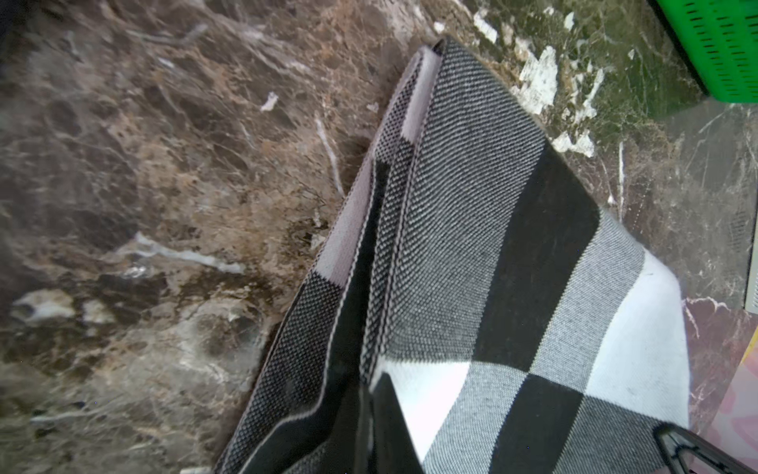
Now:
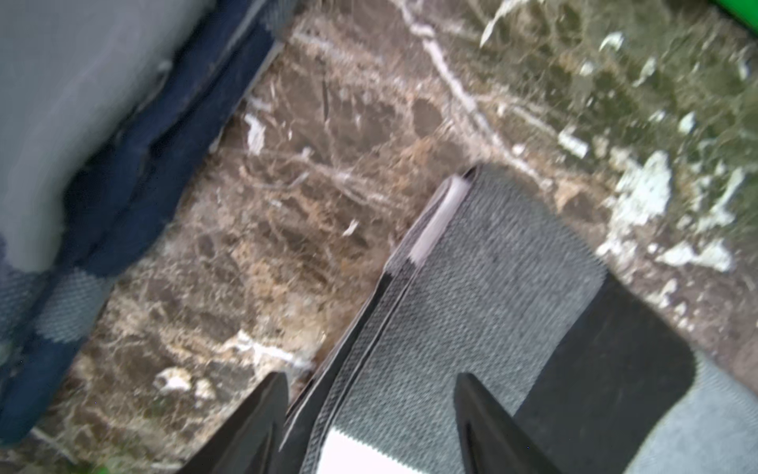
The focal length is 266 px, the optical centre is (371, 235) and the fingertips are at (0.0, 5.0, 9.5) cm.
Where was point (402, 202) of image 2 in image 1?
[326, 74]
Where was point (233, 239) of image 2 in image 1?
[107, 110]
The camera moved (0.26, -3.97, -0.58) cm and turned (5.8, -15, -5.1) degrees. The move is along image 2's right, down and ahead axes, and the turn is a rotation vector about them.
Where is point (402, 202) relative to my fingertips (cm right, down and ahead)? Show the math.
In image 1: (326, 74)
Lens distortion: small
With the camera's turn undone = (326, 74) rotated by (-5.8, 15, 5.1) degrees = (409, 109)
Parallax in y = 109 − 202 = -93 px
Pixels from centre = 109 − 235 = -126 px
Depth = (focal length × move down − pixels from centre × move ahead) ÷ parallax = (266 × (-3.97) − (-126) × (-0.58)) ÷ (-93) = (-1056.02 − 73.08) ÷ (-93) = -1129.1 ÷ (-93) = 12.1 cm
Right of the camera = (x − centre x) × depth ÷ focal length = (402 − 371) × 12.1 ÷ 266 = 1.4 cm
Down from the camera = (y − centre y) × depth ÷ focal length = (202 − 235) × 12.1 ÷ 266 = -1.5 cm
From the fingertips = (right, down, depth) − fingertips = (1.4, -1.5, 12.1) − (0.0, 5.0, 9.5) = (1.4, -6.5, 2.6) cm
Between the fingers? no
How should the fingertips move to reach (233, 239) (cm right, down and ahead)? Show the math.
In image 1: (107, 110)
Lens distortion: small
With the camera's turn undone = (107, 110) rotated by (-5.8, 15, 5.1) degrees = (233, 145)
Parallax in y = 145 − 239 = -94 px
Pixels from centre = 145 − 235 = -90 px
Depth = (focal length × move down − pixels from centre × move ahead) ÷ parallax = (266 × (-3.97) − (-90) × (-0.58)) ÷ (-94) = (-1056.02 − 52.2) ÷ (-94) = -1108.22 ÷ (-94) = 11.8 cm
Right of the camera = (x − centre x) × depth ÷ focal length = (233 − 371) × 11.8 ÷ 266 = -6.1 cm
Down from the camera = (y − centre y) × depth ÷ focal length = (239 − 235) × 11.8 ÷ 266 = 0.2 cm
From the fingertips = (right, down, depth) − fingertips = (-6.1, 0.2, 11.8) − (0.0, 5.0, 9.5) = (-6.1, -4.8, 2.3) cm
Between the fingers? no
